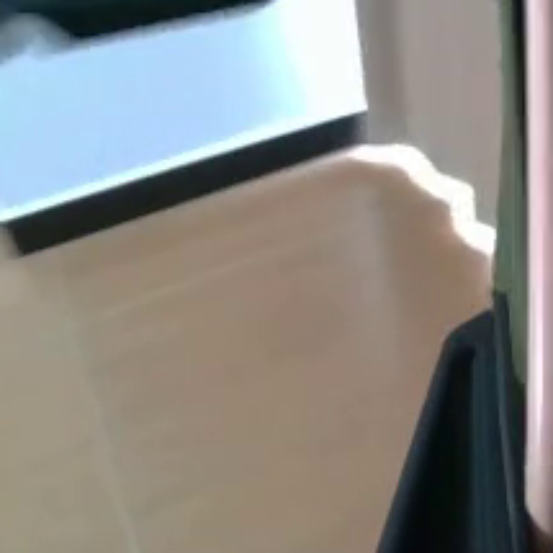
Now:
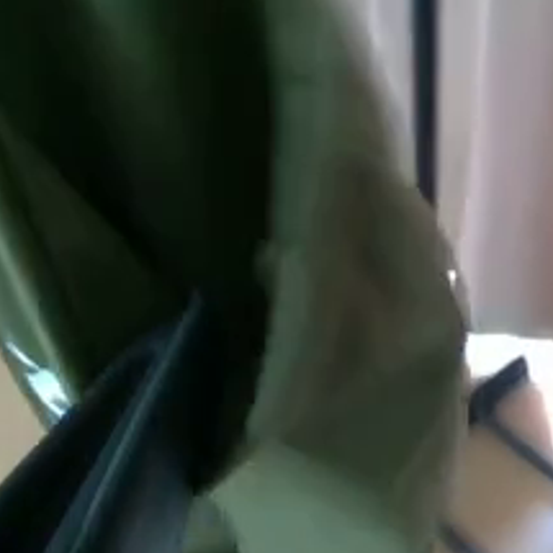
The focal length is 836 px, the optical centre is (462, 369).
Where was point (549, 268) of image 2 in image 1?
out of view
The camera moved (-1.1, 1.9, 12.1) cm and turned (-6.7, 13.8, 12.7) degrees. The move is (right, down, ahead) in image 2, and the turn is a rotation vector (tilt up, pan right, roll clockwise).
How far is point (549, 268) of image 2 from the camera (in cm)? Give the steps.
Match in image 1: out of view, so can't triangulate
Depth by eye ≈ 97.7 cm
